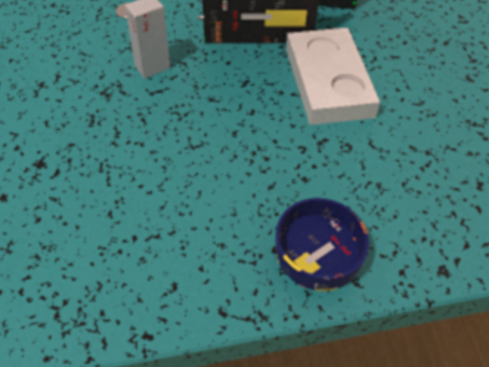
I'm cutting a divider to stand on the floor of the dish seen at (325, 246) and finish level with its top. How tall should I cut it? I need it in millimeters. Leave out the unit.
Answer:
17
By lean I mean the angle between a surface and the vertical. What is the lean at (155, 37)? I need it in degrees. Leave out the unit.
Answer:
0
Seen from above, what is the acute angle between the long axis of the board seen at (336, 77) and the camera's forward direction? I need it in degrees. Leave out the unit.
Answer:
11
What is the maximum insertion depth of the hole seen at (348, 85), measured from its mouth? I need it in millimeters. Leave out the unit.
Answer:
6
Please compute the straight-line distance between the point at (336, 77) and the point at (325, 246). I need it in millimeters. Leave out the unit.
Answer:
151
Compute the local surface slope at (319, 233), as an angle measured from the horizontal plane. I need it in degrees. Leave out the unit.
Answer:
0
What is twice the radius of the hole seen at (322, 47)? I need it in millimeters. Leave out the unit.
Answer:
27
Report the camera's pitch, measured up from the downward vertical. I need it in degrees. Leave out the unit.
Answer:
36
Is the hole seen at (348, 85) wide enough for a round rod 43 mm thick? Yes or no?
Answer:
No.
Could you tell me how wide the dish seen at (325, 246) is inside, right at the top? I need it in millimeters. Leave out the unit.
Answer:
56
